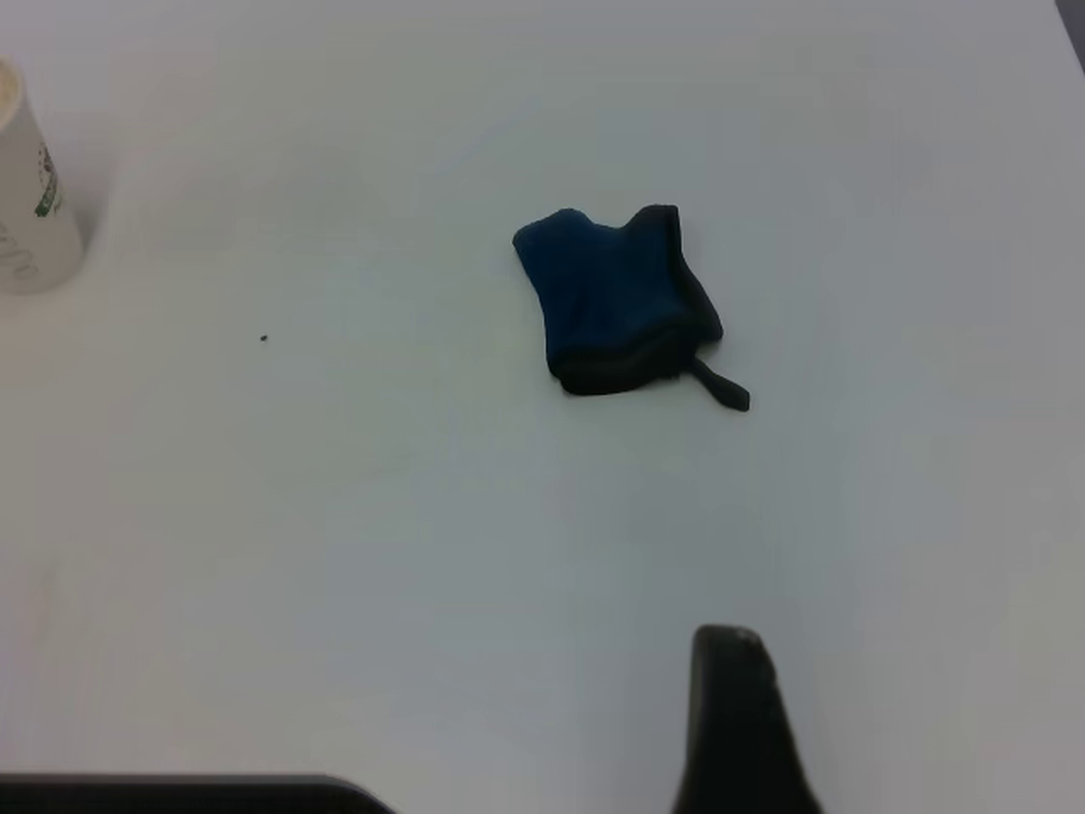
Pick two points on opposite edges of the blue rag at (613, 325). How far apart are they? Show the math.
Actual size ≈ 9.8 cm
Edges: (546, 352), (703, 291)
Size in the image = sqrt((703 - 546)^2 + (352 - 291)^2) = 168 px
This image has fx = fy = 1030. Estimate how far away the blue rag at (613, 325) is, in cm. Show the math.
Depth = focal length * actual size / size in the image = 1030 * 9.8 / 168 = 60.1 cm
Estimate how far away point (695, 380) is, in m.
0.570
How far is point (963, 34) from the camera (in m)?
0.717
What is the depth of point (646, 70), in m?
0.708
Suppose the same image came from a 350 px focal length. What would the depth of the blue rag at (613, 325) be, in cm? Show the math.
Depth = focal length * actual size / size in the image = 350 * 9.8 / 168 = 20.4 cm
